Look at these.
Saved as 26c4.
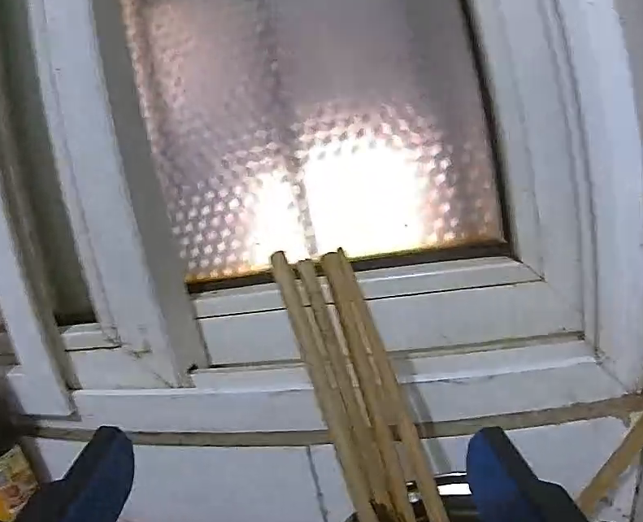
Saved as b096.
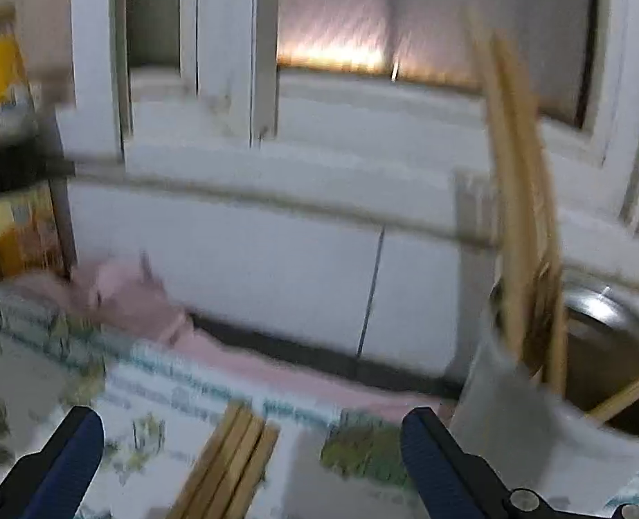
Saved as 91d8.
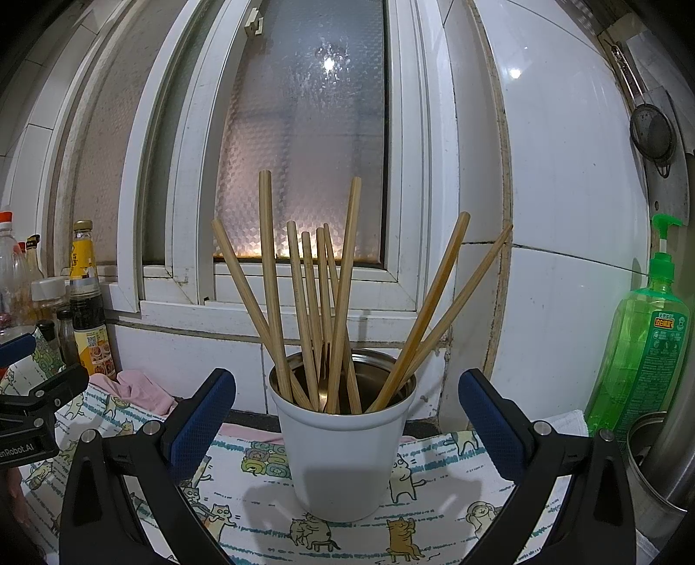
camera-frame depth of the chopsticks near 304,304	0.197 m
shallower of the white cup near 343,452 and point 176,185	the white cup near 343,452
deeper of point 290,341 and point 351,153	point 351,153
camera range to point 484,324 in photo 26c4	0.317 m
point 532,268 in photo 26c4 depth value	0.306 m
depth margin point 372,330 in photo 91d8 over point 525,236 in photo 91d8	0.117 m
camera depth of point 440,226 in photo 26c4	0.338 m
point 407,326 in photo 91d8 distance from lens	0.289 m
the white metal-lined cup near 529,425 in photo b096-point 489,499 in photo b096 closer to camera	point 489,499 in photo b096
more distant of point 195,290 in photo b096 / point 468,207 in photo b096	point 195,290 in photo b096
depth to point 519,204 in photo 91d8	0.167 m
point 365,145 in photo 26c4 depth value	0.336 m
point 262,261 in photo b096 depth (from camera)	0.280 m
